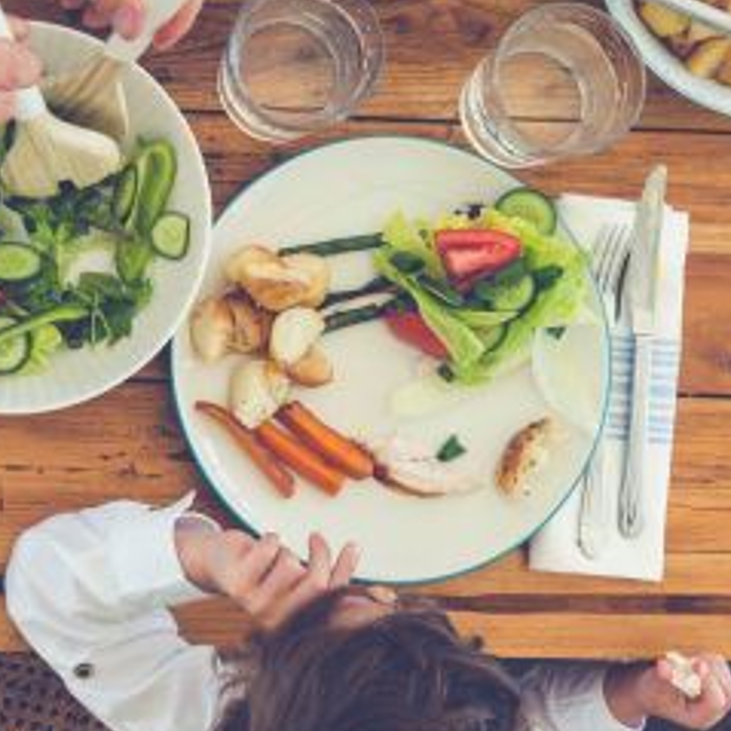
Quick one: depth of the surface at 711,374? Reply in plain English. Answer: Somewhere near 49.6 inches.
Compute the norm of the vector from the plate with salad located at 393,356 to the white serving bowl located at 68,362. Reply in plain English. Answer: I get 8.1 inches.
Looking at this photo, what's the depth of the plate with salad located at 393,356? Reply in plain English. Answer: Around 47.7 inches.
Camera-to-white serving bowl located at 68,362 range? Reply in plain English. Answer: That's 45.4 inches.
Distance between the surface at 240,555 and the surface at 711,374 please
Reply in plain English. Answer: Roughly 13.1 inches in a straight line.
What is the distance between the camera and the surface at 576,604? Reply in plain English. Answer: Roughly 48.8 inches from the viewpoint.
From the camera, how far is the surface at 120,341? Reply in plain English. Answer: 45.1 inches or so.
